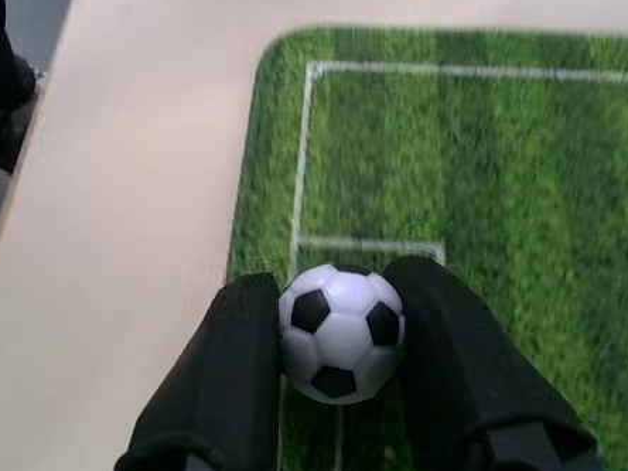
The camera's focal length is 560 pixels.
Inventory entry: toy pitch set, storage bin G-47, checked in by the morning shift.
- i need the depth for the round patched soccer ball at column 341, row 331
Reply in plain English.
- Around 3.2 inches.
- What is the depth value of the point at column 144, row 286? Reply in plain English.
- About 4.5 inches from the camera.
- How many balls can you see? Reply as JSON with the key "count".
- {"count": 1}
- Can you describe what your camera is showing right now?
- My black gripper fingers are around a small soccer ball, above a green mat printed like a soccer pitch on a pale surface.
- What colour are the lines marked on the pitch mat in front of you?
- The lines are white.
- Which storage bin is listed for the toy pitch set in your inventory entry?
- The toy pitch set is listed in storage bin G-47.
